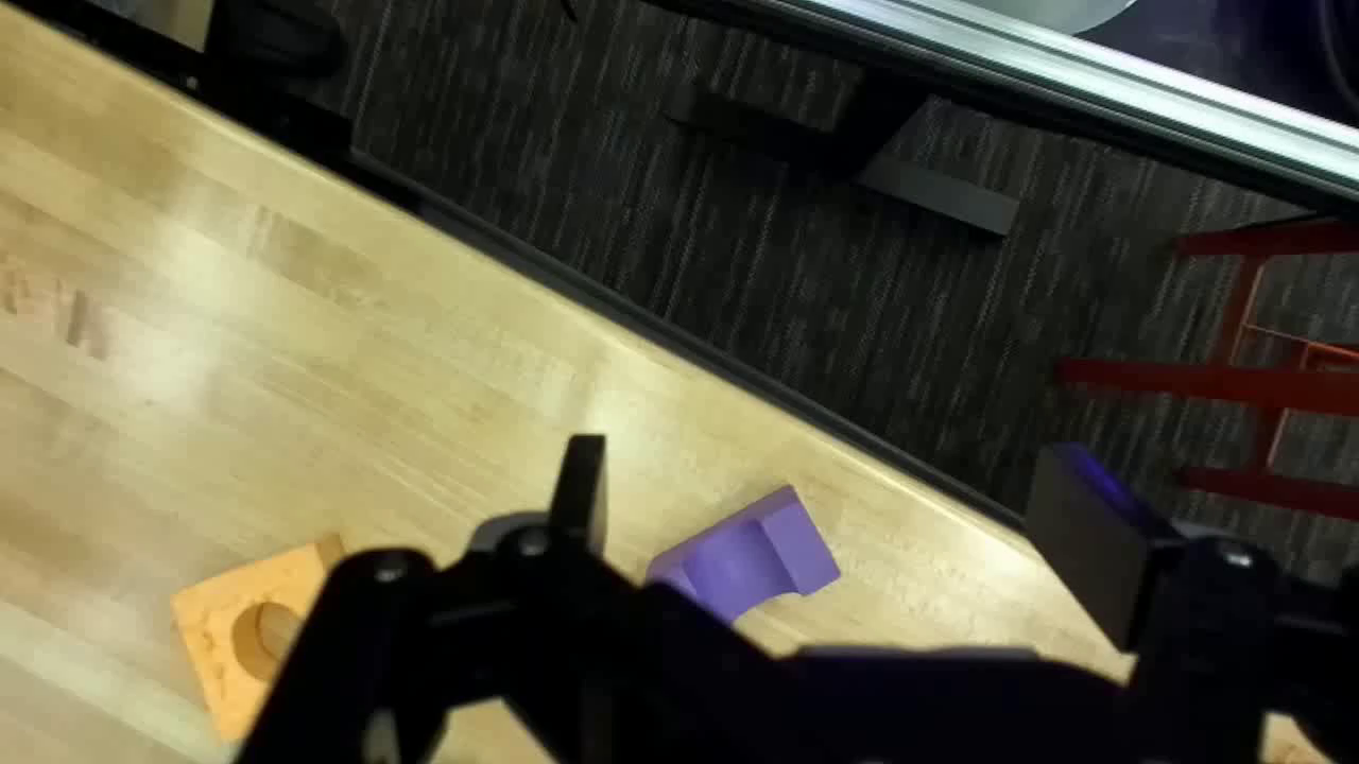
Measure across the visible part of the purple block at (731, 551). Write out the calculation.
Physical size ≈ 3.9 cm
Edge pixels: (716, 524), (759, 603)
Size in the image = √((759 - 716)² + (603 - 524)²) = 90 px
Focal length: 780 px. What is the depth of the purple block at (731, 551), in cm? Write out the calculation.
Distance from the camera = focal length · physical size / size in the image = 780 · 3.9 / 90 = 33.8 cm
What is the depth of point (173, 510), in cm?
38.2
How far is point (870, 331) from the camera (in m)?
1.35
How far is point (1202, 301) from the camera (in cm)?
130.4
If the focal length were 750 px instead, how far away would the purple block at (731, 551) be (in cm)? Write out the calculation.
Distance from the camera = focal length · physical size / size in the image = 750 · 3.9 / 90 = 32.5 cm
